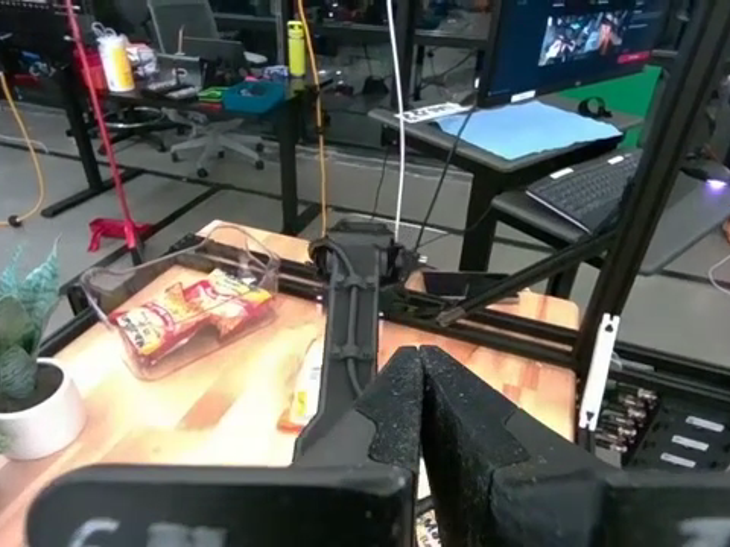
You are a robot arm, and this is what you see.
the spot at (x=484, y=342) camera depth: 76.7 centimetres
the spot at (x=73, y=240) depth estimate: 265.3 centimetres
the spot at (x=484, y=342) to the spot at (x=624, y=167) dist: 66.6 centimetres
distance to the spot at (x=25, y=158) minus distance to the spot at (x=566, y=85): 248.9 centimetres
camera depth of the spot at (x=549, y=196): 100.1 centimetres
the spot at (x=624, y=167) camera distance: 114.2 centimetres
